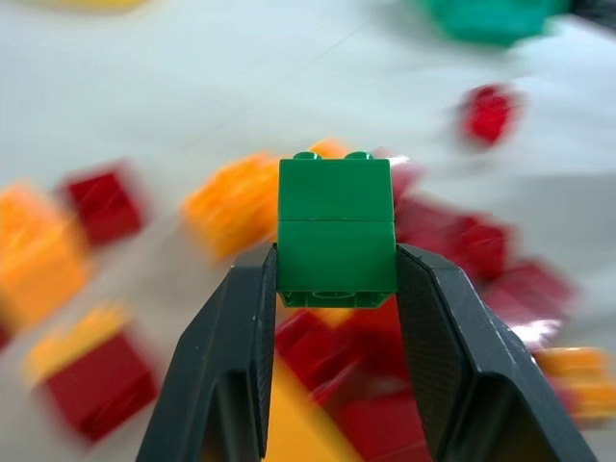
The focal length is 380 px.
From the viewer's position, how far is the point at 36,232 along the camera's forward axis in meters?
0.15

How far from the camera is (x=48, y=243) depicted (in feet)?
0.49

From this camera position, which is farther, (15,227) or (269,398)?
(15,227)

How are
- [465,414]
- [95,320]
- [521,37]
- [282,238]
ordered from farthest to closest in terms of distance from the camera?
[521,37] → [95,320] → [282,238] → [465,414]

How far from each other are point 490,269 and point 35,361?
198 mm

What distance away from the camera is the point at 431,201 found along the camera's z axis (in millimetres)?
236

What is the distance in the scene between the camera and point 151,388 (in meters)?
0.14

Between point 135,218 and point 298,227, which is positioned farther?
point 135,218

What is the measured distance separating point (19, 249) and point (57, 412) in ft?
0.21

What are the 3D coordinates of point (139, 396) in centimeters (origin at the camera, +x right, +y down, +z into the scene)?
(-6.0, 5.8, 13.4)

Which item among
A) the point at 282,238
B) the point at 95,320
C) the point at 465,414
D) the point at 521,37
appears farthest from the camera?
the point at 521,37

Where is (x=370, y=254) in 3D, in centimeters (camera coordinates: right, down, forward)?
(1.6, 0.6, 10.0)

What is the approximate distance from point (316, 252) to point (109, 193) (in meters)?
0.14

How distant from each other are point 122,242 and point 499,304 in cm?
18.4

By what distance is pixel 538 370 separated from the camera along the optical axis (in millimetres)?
61

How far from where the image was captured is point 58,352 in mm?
133

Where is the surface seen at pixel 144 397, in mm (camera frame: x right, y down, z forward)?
(-59, 60, 136)

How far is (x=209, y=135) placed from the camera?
0.25 m

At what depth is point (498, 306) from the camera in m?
0.18

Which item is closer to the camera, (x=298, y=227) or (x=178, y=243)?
(x=298, y=227)

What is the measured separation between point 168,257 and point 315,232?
4.22 inches

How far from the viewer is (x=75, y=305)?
0.16 metres
